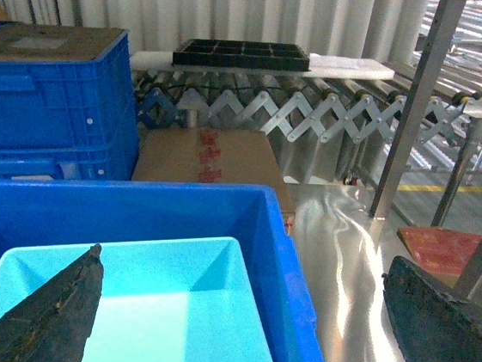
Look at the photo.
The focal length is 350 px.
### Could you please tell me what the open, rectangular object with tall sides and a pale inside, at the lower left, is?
A box or bin

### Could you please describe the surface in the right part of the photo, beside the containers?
It is a shiny, grey metallic-looking surface.

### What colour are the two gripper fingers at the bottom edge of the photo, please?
The gripper fingers are black or dark grey.

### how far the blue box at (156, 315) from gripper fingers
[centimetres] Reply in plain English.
Straight-line range from the fingertips to the blue box at (156, 315): 43.7 cm.

